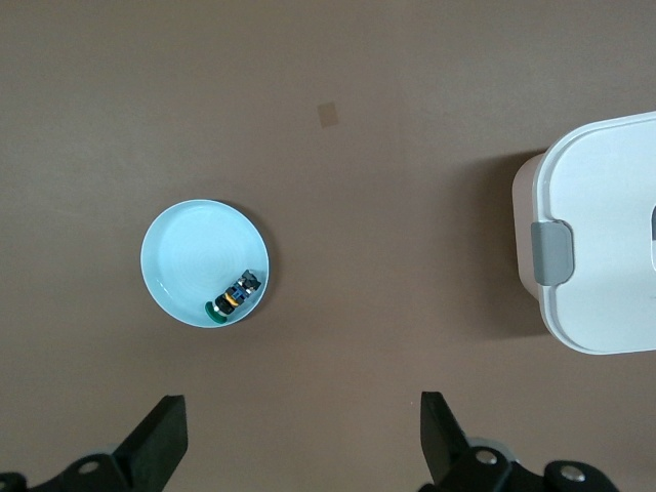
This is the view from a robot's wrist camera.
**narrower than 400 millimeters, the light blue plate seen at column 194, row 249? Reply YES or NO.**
YES

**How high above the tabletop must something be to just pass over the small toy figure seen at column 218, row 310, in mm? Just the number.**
40

